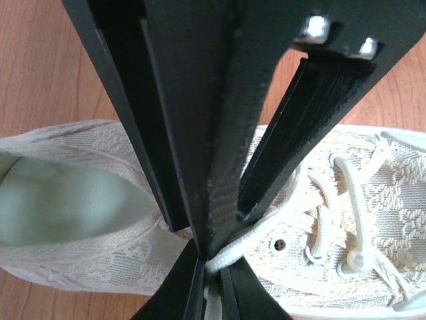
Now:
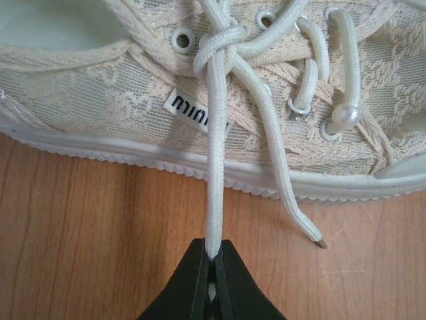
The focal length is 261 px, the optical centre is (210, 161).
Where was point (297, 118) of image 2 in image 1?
[315, 263]
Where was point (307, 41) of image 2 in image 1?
[318, 191]
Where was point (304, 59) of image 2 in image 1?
[317, 207]
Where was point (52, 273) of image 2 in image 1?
out of view
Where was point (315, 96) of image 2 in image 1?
[329, 243]
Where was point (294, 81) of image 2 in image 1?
[310, 230]
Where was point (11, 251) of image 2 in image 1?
out of view
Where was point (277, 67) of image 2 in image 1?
[293, 219]
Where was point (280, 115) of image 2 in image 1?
[299, 263]
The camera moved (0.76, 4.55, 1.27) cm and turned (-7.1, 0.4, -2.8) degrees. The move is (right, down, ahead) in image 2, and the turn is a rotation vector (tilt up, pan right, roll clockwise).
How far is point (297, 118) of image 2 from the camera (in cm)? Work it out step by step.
In image 1: (315, 263)
Lens distortion: small
Corrected for the turn = (315, 263) rotated by (7.1, -0.4, 2.8) degrees = (305, 232)
Parallax in y = 232 - 118 = 114 px
Pixels from centre = 232 - 161 = 71 px
Depth = (focal length · move down - pixels from centre · move ahead) / parallax = (261 · 4.55 - 71 · 1.27) / 114 = (1187.55 - 90.17) / 114 = 1097.38 / 114 = 9.6 cm
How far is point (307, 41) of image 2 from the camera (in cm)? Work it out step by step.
In image 1: (318, 191)
Lens distortion: small
Corrected for the turn = (318, 191) rotated by (7.1, -0.4, 2.8) degrees = (314, 164)
Parallax in y = 164 - 41 = 123 px
Pixels from centre = 164 - 161 = 3 px
Depth = (focal length · move down - pixels from centre · move ahead) / parallax = (261 · 4.55 - 3 · 1.27) / 123 = (1187.55 - 3.81) / 123 = 1183.74 / 123 = 9.6 cm
